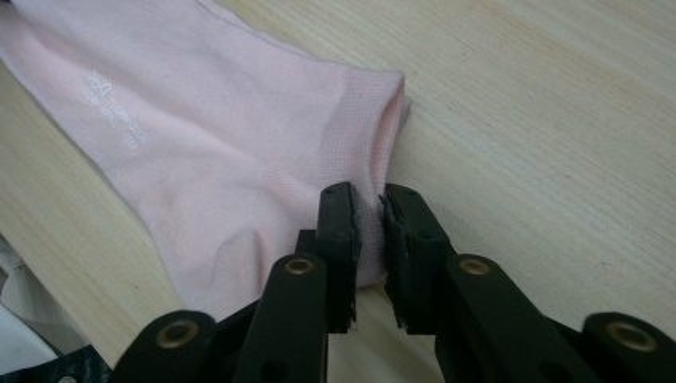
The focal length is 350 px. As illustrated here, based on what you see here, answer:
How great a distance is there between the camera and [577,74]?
0.391ft

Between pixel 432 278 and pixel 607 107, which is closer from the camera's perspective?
pixel 432 278

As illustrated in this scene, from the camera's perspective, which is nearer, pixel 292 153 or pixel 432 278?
pixel 432 278

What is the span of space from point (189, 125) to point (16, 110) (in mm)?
94

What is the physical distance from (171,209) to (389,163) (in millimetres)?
69

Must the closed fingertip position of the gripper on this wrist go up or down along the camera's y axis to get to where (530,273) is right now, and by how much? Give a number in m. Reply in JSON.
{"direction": "down", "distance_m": 0.019}

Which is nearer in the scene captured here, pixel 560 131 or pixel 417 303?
pixel 417 303

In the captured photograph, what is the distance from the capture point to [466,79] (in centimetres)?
12.4

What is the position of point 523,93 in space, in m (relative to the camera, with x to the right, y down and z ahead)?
(0.065, -0.034, 0.120)

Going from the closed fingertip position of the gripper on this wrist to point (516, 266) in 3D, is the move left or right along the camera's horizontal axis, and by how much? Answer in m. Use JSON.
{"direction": "right", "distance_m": 0.048}

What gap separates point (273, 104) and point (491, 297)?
85 mm

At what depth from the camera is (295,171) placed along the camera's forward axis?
0.103m

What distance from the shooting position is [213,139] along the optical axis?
0.113 meters

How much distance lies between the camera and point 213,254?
3.93 inches

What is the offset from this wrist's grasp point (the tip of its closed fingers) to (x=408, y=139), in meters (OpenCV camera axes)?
(0.015, -0.024, 0.005)

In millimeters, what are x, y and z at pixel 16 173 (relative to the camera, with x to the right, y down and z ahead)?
(-132, -7, 142)

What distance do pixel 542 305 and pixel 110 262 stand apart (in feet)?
0.492

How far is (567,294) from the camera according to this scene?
0.348 ft

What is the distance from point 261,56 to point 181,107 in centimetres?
3.3

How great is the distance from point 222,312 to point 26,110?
0.131 meters

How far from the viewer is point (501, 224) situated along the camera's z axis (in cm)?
11.3

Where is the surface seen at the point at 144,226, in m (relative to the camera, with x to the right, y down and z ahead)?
(-0.064, 0.011, 0.114)

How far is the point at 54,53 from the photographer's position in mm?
135

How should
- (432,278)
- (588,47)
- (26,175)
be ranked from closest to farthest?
(432,278), (588,47), (26,175)

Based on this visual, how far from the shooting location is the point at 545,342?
51 millimetres

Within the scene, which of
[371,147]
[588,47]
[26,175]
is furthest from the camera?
[26,175]

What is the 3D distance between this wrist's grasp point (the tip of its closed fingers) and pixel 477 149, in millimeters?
45
